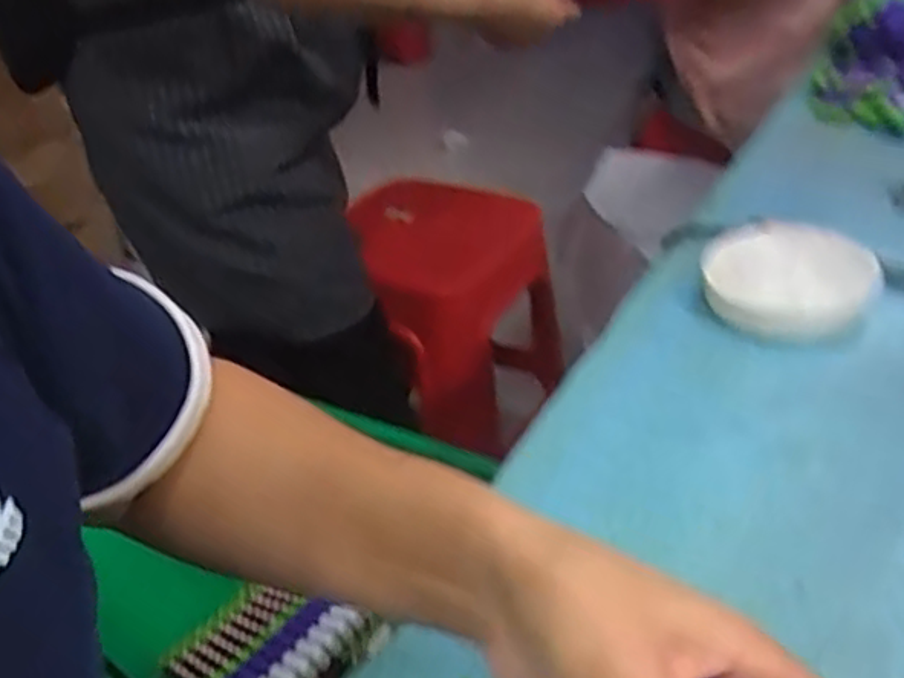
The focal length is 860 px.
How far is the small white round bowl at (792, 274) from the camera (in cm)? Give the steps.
Endpoints: (700, 271), (883, 288)
Actual size ≈ 12.3 cm
Size in the image = √((883 - 700)² + (288 - 271)²) = 184 px
Distance = focal length · actual size / size in the image = 860 · 12.3 / 184 = 57.5 cm
